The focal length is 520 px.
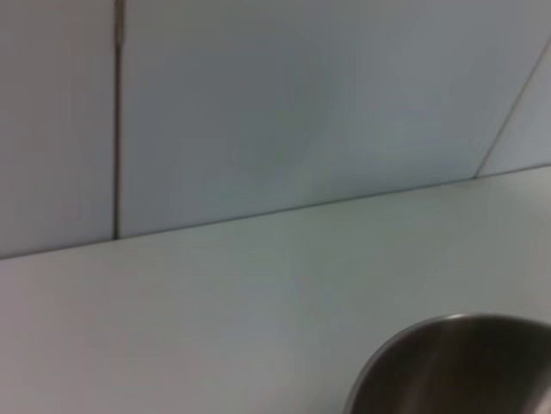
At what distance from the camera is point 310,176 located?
475 mm

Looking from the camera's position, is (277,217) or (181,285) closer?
(181,285)

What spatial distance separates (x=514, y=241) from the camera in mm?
547

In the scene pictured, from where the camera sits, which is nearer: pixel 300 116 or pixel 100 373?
pixel 100 373

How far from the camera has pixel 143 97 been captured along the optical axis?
35.3 centimetres

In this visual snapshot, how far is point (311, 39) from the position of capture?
1.259ft

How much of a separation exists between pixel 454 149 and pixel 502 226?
98mm

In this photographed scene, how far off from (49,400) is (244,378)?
116mm

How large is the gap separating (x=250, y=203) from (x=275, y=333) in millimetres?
127

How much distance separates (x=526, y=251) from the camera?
21.09 inches

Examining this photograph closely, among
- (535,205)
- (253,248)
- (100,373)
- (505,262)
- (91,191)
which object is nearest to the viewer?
(100,373)

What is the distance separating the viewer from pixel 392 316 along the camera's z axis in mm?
418

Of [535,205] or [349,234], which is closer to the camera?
[349,234]

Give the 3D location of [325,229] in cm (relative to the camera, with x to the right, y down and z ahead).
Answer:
(5.2, 1.9, 48.8)

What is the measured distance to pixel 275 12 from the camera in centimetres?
35.7

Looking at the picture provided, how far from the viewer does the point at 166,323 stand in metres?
0.363

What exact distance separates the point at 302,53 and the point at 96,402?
27.1 cm

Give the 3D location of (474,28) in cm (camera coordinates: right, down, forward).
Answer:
(17.6, -15.5, 45.5)

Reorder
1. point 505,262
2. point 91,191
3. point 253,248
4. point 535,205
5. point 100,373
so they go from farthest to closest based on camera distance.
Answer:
1. point 535,205
2. point 505,262
3. point 253,248
4. point 91,191
5. point 100,373

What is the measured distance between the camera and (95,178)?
1.227 ft

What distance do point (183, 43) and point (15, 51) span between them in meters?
0.099

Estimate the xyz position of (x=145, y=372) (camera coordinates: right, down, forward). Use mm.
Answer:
(-78, 102, 330)
